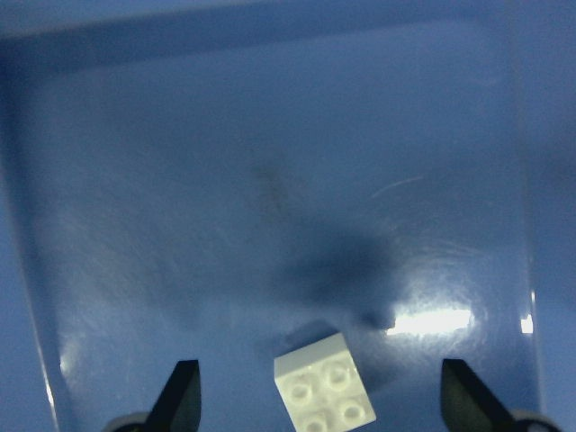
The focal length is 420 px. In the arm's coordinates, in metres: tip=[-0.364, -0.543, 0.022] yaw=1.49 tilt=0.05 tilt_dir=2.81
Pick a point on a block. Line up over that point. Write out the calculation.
Block: at (317, 378)
Going straight down, the gripper lands at: (321, 362)
Gap right in the picture ≈ -0.002 m
Gap up in the picture ≈ -0.007 m
Picture right, in the arm's axes = (cos(yaw), sin(yaw)) = (cos(1.49), sin(1.49)) = (0.081, 0.997)
Picture up, in the arm's axes = (-sin(yaw), cos(yaw)) = (-0.997, 0.081)
Move = gap right · picture right + gap up · picture up = -0.002 · (0.081, 0.997) + (-0.007) · (-0.997, 0.081) = (0.007, -0.003) m
New position = tip + move = (-0.364, -0.543) + (0.007, -0.003) = (-0.357, -0.546) m
Length of the move = √(0.007² + (-0.003)²) = 0.008 m
Lined up to begin with (within 0.02 m)? 0.008 < 0.02, so yes
